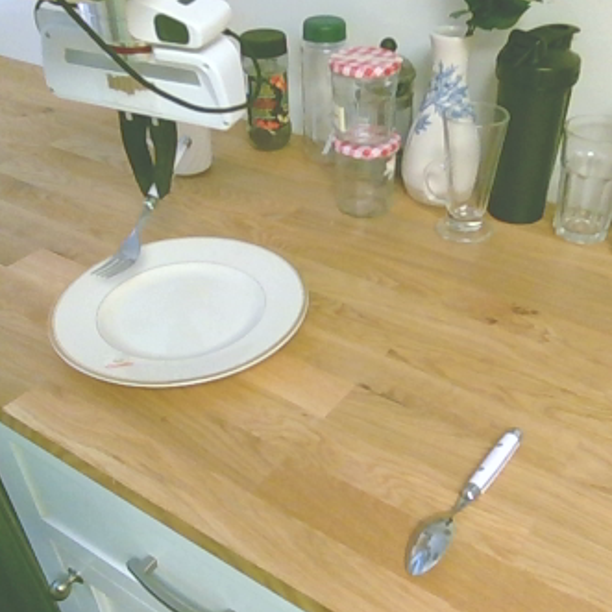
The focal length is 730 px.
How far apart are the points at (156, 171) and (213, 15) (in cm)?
17.6
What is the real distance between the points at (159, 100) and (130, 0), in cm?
9.5
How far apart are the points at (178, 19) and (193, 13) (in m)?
0.016
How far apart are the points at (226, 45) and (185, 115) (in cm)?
7.4
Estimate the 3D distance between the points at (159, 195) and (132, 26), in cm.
18.5
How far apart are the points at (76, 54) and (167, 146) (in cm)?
11.4
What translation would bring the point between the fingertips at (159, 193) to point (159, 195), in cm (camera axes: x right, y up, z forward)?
0.3, -0.5, -1.3
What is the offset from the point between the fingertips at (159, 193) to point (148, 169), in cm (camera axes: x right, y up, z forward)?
-0.5, 1.9, -2.6
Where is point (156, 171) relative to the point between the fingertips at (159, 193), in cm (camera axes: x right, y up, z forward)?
0.4, 1.6, -3.2
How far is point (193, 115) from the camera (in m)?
0.677
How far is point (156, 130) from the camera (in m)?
0.710
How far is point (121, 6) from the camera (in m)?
0.605
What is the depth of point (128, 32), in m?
0.619
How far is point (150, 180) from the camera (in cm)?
75.8
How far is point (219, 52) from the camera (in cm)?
63.8
